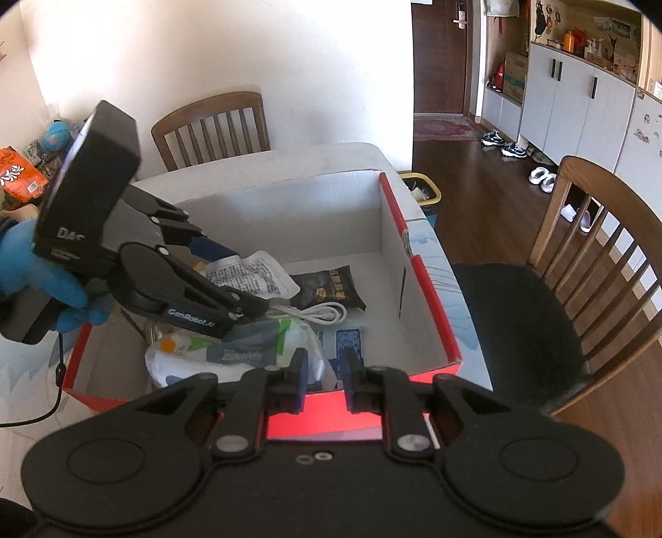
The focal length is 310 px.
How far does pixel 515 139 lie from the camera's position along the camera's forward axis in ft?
6.333

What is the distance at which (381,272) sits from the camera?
0.338m

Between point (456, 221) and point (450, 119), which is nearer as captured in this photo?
point (456, 221)

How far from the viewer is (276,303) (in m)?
0.264

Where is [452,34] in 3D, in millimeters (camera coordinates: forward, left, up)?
(1881, -1124, 2189)

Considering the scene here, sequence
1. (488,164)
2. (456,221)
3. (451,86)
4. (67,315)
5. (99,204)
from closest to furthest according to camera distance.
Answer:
(99,204) < (67,315) < (456,221) < (488,164) < (451,86)

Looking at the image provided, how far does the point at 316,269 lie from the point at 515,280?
592 mm

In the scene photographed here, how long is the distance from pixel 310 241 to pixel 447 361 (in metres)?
0.220

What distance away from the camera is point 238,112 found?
40.27 inches

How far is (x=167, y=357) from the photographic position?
5.55 inches

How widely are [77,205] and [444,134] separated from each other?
8.709 feet

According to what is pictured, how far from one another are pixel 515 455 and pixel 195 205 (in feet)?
1.052

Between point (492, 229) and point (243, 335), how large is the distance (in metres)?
1.608

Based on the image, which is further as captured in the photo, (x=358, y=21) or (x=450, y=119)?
(x=450, y=119)

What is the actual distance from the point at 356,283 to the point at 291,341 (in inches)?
7.22

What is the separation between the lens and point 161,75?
87.5 cm

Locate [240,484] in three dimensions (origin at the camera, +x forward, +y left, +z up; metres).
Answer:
(0.045, 0.015, -0.036)

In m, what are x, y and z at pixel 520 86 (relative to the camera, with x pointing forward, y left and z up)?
(1.604, -1.469, 1.476)

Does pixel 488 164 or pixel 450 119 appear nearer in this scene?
pixel 488 164

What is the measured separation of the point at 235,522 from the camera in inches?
1.43

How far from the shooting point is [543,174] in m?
1.626

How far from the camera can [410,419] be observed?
0.065 metres

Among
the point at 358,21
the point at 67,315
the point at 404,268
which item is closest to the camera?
the point at 67,315
